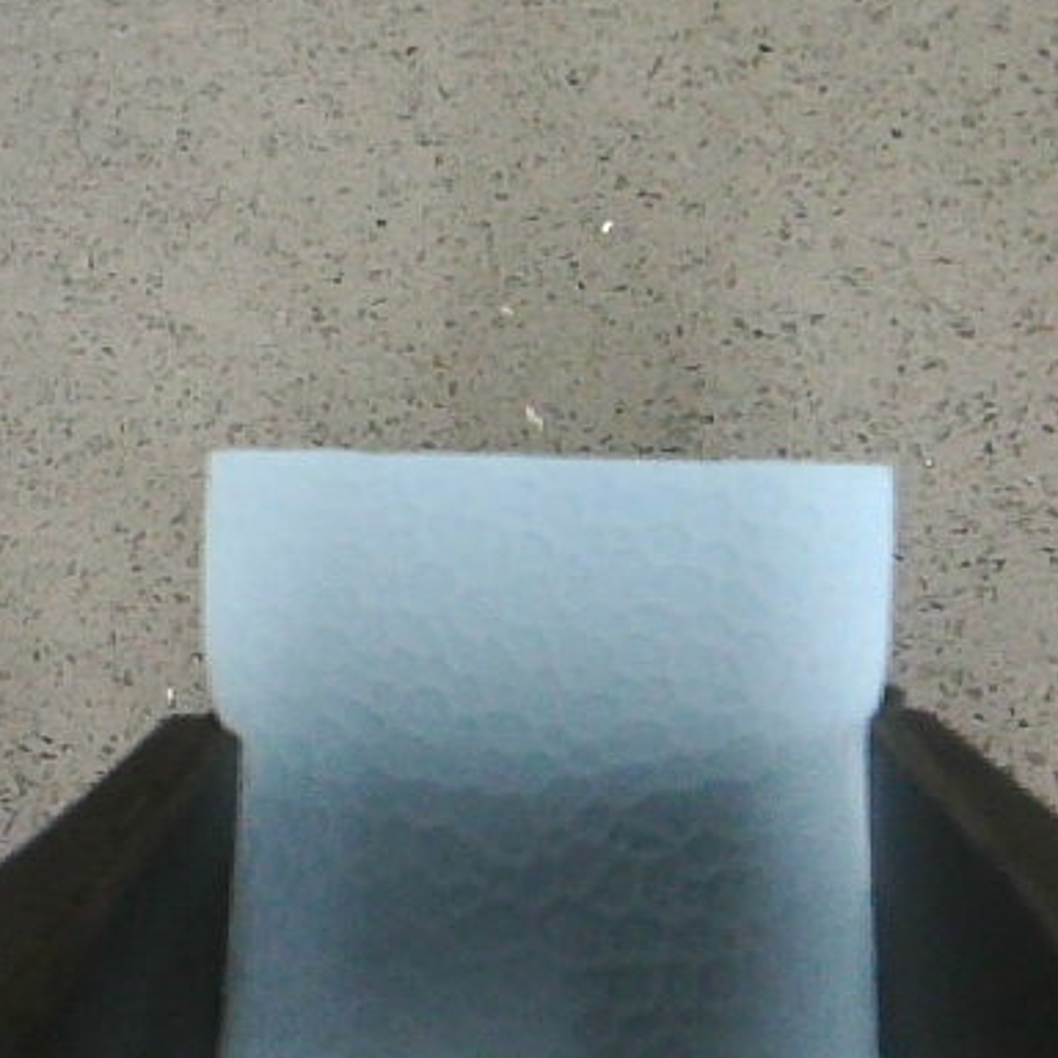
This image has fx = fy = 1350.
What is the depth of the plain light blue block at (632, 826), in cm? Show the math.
Real size ≈ 5.1 cm
Endpoints: (243, 826), (863, 826)
Size in the image = 863 − 243 = 620 px
Distance from the camera = focal length × real size ÷ size in the image = 1350 × 5.1 ÷ 620 = 11.1 cm
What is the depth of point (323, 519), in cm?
11.4
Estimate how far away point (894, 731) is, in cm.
10.8
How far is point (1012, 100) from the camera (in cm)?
26.7
